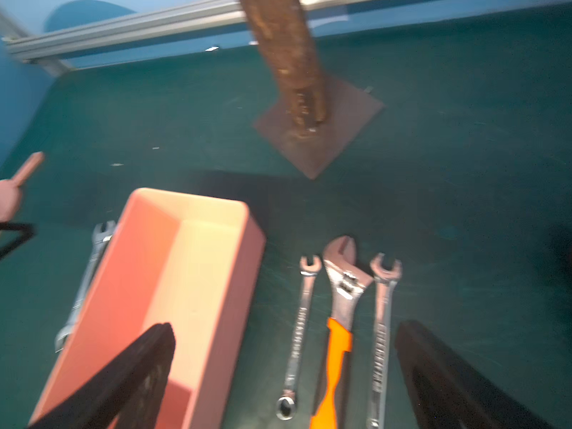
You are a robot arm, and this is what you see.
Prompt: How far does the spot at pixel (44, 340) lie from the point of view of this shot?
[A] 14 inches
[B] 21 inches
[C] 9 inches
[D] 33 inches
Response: [A] 14 inches

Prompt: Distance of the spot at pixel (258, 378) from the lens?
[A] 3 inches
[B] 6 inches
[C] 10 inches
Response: [C] 10 inches

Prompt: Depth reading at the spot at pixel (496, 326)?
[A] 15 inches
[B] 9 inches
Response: [B] 9 inches

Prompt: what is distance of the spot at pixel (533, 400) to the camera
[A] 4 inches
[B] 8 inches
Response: [B] 8 inches

